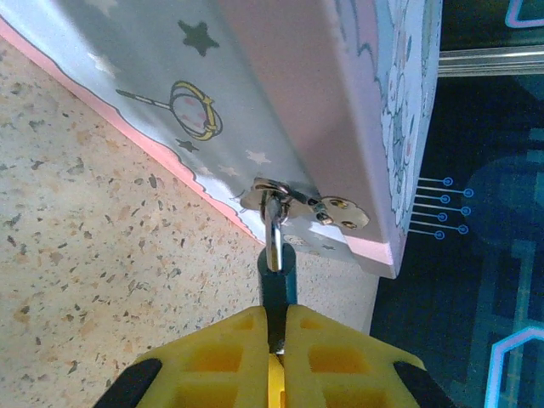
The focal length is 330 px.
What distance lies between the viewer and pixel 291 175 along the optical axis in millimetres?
81

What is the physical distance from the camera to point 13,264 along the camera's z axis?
7.9cm

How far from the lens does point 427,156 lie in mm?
691

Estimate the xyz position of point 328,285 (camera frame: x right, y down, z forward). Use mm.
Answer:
(55, 80, 323)

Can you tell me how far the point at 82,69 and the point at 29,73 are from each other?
18mm

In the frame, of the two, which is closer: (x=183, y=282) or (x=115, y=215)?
(x=115, y=215)

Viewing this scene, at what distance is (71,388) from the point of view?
97 millimetres

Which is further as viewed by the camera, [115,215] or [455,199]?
[455,199]

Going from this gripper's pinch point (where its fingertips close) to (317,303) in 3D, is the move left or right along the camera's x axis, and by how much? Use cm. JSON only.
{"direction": "right", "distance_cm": 4.0}

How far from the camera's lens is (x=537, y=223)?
0.584 metres

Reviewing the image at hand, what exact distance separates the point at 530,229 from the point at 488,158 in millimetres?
152

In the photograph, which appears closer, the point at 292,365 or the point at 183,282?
the point at 292,365

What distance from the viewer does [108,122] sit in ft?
0.315

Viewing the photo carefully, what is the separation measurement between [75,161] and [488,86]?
2.621 ft

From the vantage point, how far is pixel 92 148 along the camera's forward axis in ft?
0.305

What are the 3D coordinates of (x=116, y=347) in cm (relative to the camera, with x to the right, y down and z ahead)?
(-5.2, 4.8, 10.9)

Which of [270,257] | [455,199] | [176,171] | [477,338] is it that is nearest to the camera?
[270,257]

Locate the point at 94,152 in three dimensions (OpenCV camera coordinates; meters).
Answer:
(-0.051, -0.015, 0.094)

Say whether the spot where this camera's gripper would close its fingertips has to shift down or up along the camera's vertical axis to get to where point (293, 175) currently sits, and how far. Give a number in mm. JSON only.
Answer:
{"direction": "up", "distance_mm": 41}

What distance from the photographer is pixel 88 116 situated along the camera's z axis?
3.57 inches

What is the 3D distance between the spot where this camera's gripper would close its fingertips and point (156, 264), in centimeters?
5.3

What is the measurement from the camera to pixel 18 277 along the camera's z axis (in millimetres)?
81

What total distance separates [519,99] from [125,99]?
0.787m

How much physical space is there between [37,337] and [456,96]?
802 mm

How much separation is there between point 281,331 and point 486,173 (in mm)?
695

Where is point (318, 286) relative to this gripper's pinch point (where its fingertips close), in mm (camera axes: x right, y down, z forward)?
(40, 40, 203)

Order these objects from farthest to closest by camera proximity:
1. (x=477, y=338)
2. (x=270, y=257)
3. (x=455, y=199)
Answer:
(x=455, y=199), (x=477, y=338), (x=270, y=257)
